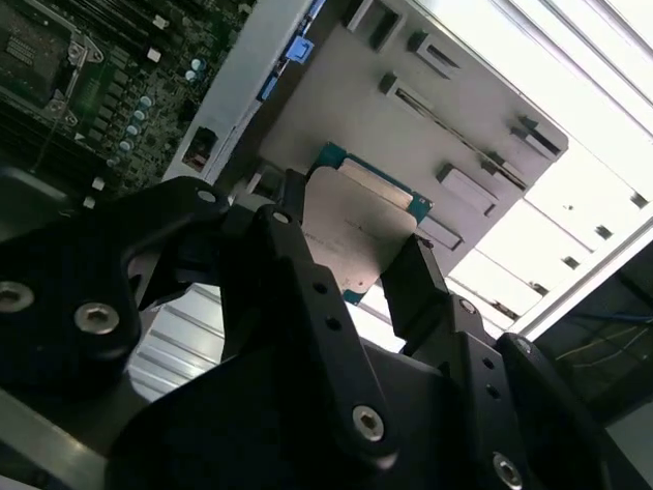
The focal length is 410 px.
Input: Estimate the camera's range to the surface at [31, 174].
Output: roughly 339 millimeters
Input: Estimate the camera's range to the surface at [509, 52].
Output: roughly 313 millimeters
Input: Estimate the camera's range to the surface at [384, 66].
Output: roughly 312 millimeters
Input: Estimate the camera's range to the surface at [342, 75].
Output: roughly 314 millimeters
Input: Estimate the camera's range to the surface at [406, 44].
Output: roughly 304 millimeters
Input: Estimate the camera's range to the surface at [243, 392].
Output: roughly 66 millimeters
